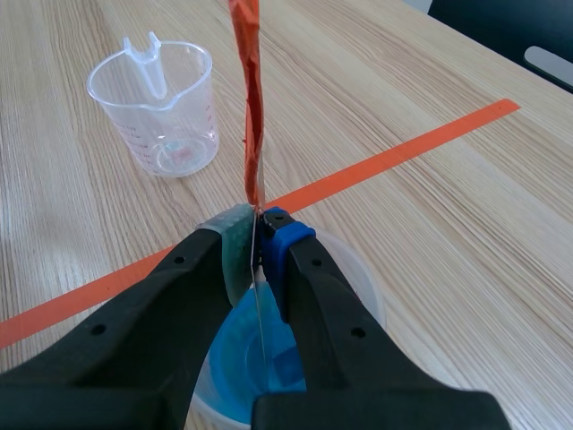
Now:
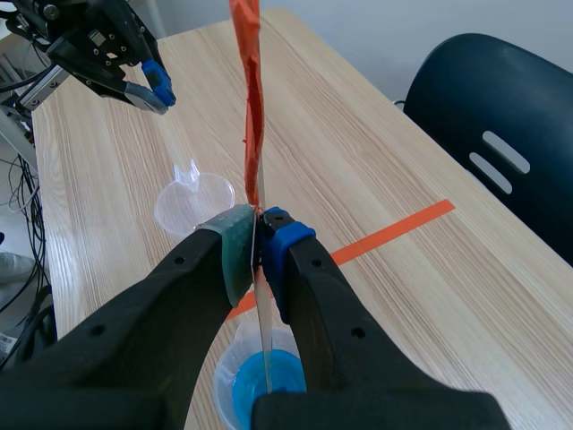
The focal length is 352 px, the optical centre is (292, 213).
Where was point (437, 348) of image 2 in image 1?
[536, 280]
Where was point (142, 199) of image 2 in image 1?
[89, 113]
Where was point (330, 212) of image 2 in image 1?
[350, 117]
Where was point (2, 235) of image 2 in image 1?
out of view
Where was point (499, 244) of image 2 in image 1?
out of view
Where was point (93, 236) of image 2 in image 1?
[14, 156]
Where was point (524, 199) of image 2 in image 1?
out of view
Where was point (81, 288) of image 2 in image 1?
out of view
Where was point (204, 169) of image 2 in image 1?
[176, 78]
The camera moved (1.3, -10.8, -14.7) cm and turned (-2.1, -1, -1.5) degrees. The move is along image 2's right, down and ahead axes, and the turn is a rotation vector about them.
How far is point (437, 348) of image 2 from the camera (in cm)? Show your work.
In image 1: (536, 280)
Lens distortion: small
With the camera's turn undone = (536, 280) rotated by (2.1, 1, 1.5) degrees = (542, 274)
Shift in x = 542 - 437 = 105 px
Pixels from centre = 542 - 292 = 250 px
Depth = (focal length * move right - pixels from centre * move ahead) / shift = (352 * 1.3 - 250 * (-14.7)) / 105 = (457.6 - (-3675)) / 105 = 4132.6 / 105 = 39.4 cm
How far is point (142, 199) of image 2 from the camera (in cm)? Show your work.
In image 1: (89, 113)
Lens distortion: small
With the camera's turn undone = (89, 113) rotated by (2.1, 1, 1.5) degrees = (98, 95)
Shift in y = 95 - 199 = -104 px
Pixels from centre = 95 - 213 = -118 px
Depth = (focal length * move down - pixels from centre * move ahead) / shift = (352 * (-10.8) - (-118) * (-14.7)) / (-104) = (-3801.6 - 1734.6) / (-104) = -5536.2 / (-104) = 53.2 cm
